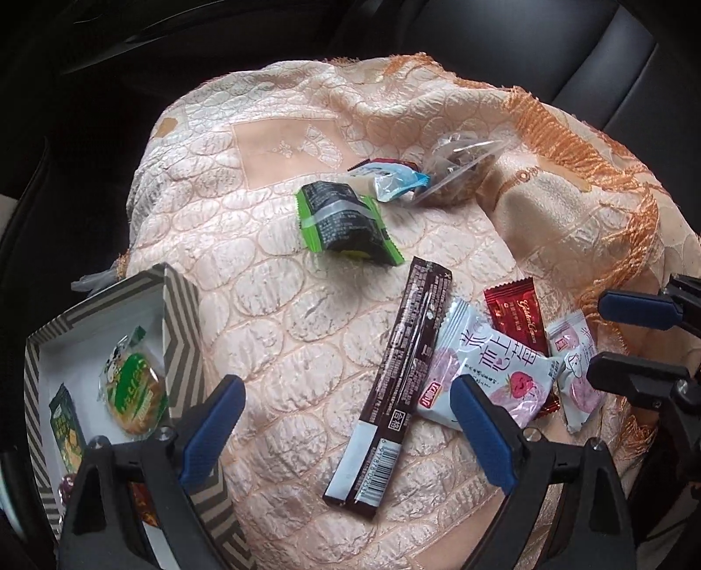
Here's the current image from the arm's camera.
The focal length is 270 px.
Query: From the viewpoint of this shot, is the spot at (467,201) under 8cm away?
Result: No
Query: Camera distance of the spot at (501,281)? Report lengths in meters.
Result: 0.146m
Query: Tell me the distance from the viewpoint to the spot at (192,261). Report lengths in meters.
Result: 0.155m
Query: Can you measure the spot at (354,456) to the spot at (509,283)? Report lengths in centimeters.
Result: 13.1cm
